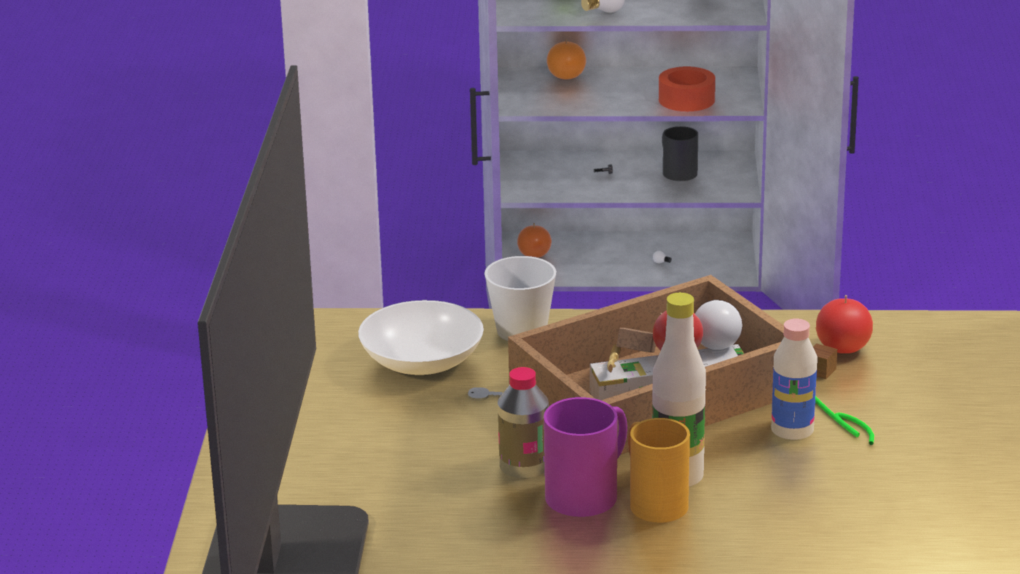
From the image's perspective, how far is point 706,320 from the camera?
9.536 ft

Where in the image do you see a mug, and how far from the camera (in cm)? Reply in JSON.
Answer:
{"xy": [658, 469], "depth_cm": 265.2}

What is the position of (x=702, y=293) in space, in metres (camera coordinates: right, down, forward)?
(0.245, 0.009, 3.036)

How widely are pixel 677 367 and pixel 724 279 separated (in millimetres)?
2133

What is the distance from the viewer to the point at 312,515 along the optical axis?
269.4cm

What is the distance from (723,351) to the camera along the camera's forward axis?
293.3cm

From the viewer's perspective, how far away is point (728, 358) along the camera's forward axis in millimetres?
2919

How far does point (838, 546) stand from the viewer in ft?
8.65

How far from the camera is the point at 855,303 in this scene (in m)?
2.99

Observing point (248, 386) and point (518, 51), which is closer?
point (248, 386)

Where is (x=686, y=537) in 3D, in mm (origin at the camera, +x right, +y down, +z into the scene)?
(197, 279, 2657)

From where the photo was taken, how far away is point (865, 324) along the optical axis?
9.776 ft

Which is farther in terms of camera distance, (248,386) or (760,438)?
(760,438)

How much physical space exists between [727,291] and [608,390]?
0.758 ft

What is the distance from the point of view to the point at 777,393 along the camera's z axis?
281.8cm

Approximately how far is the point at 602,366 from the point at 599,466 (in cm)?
25.7

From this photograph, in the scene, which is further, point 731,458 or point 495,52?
point 495,52

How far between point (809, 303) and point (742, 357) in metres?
1.76

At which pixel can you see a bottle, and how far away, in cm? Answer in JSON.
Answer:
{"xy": [794, 382], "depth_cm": 279.7}
